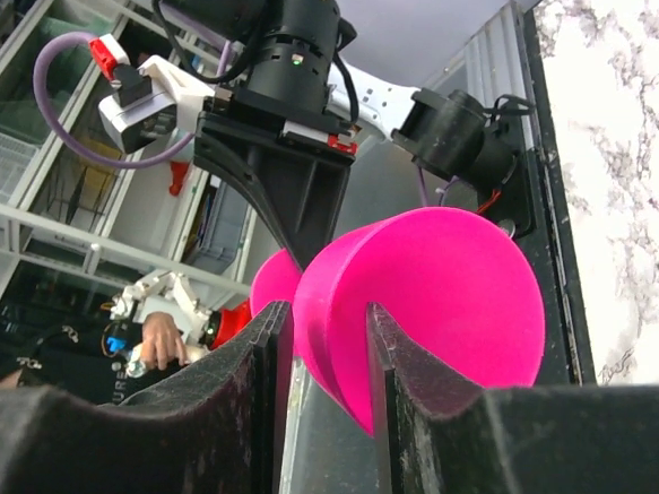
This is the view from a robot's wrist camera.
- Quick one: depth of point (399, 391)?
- approx. 7.3 centimeters
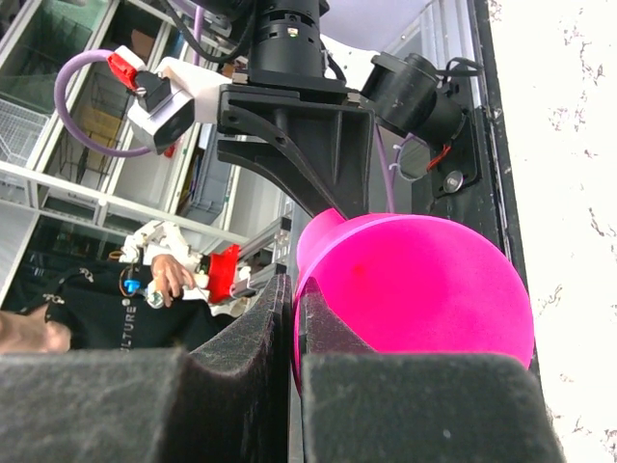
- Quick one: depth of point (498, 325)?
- approx. 13.9 centimeters
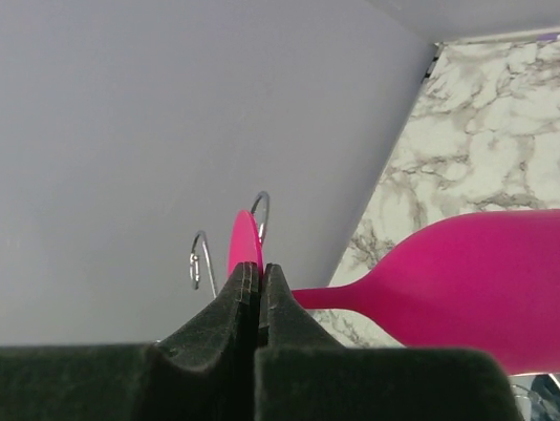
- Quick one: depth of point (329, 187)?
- approx. 75.5 centimeters
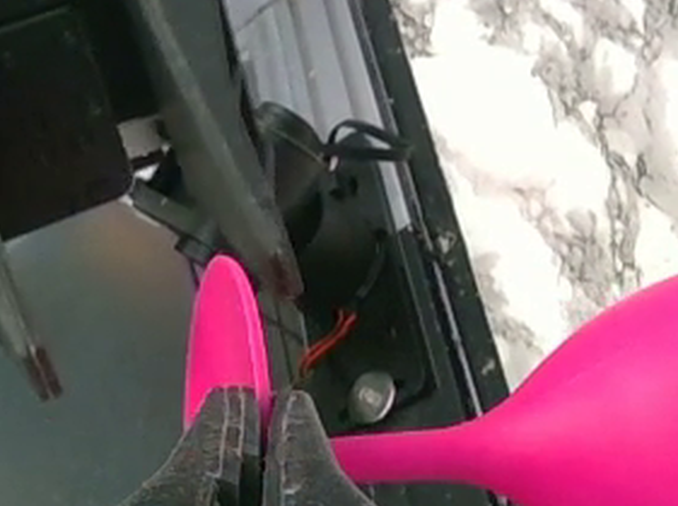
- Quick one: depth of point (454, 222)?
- approx. 54.0 centimeters
